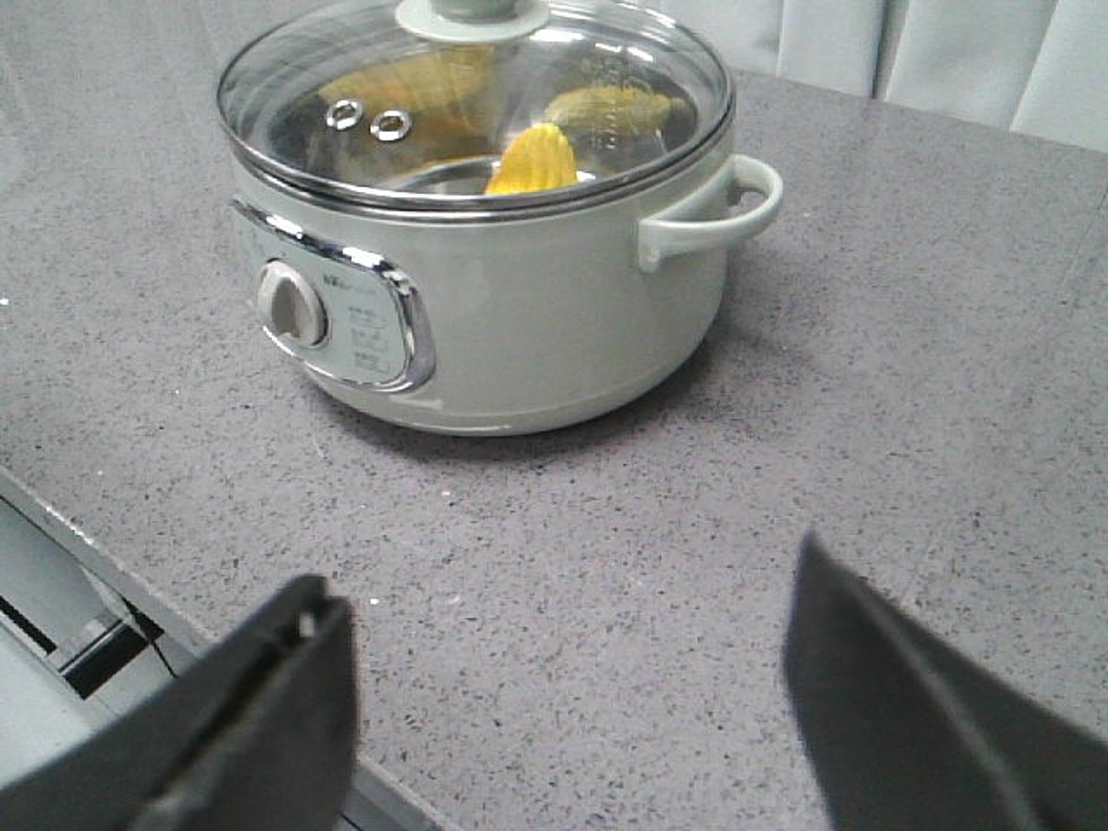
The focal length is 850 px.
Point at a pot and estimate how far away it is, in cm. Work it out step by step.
Pixel: (471, 312)
Opposite edges: (234, 217), (774, 217)
Apparent size = 774 - 234 = 540 px
Physical size ≈ 23.0 cm
Depth = focal length · physical size / apparent size = 850 · 23.0 / 540 = 36.2 cm
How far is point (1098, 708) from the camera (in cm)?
31.3
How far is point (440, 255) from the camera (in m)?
0.330
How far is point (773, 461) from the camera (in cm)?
40.8
